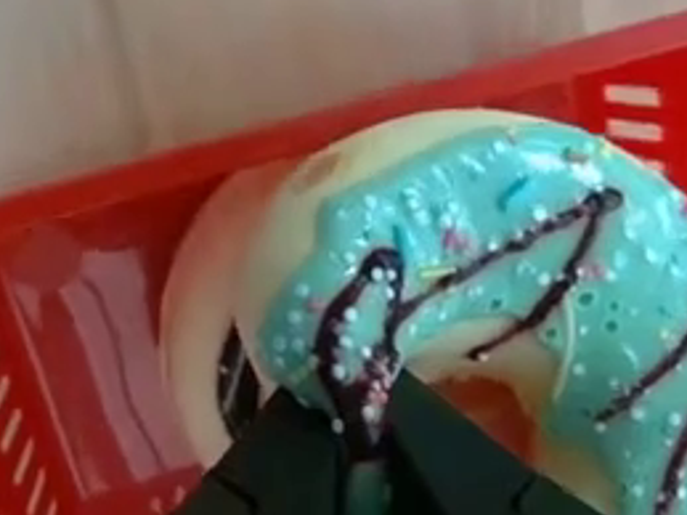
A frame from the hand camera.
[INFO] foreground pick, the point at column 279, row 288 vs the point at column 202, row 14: The point at column 279, row 288.
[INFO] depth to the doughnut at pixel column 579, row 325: 11.0 centimetres.
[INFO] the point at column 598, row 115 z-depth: 17.3 centimetres.
